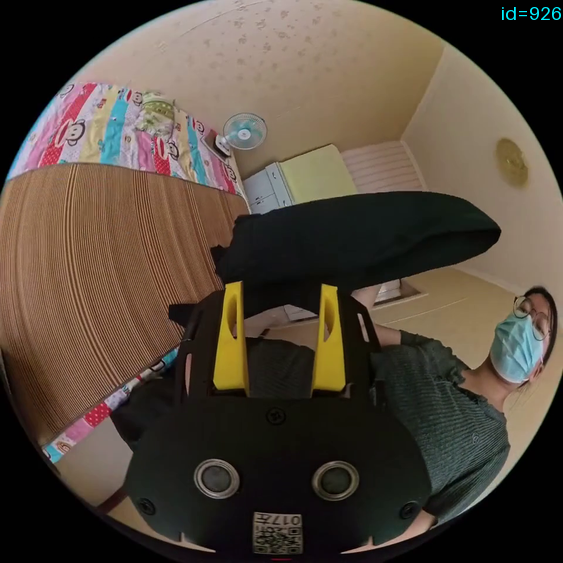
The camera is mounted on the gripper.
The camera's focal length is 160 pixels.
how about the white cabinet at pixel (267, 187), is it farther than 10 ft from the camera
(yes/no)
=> no
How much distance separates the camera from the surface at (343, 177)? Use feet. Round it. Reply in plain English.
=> The surface at (343, 177) appears at a camera distance of 6 ft.
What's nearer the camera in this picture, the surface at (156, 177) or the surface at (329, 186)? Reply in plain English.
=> Out of the surface at (156, 177) and the surface at (329, 186), closest to the camera is the surface at (156, 177).
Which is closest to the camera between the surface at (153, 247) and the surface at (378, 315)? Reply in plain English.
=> Between the surface at (153, 247) and the surface at (378, 315), the lens is nearest to the surface at (153, 247).
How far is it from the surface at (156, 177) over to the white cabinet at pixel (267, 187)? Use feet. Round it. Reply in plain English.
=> From the surface at (156, 177) to the white cabinet at pixel (267, 187) it is 6 ft.
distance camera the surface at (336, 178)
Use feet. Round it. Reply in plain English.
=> The surface at (336, 178) sits 6 ft from the camera.
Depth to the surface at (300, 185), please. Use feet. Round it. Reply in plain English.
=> The depth of the surface at (300, 185) is 7 ft.
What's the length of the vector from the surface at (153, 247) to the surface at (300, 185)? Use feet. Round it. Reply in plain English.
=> The direct distance between the surface at (153, 247) and the surface at (300, 185) works out to 7 ft.
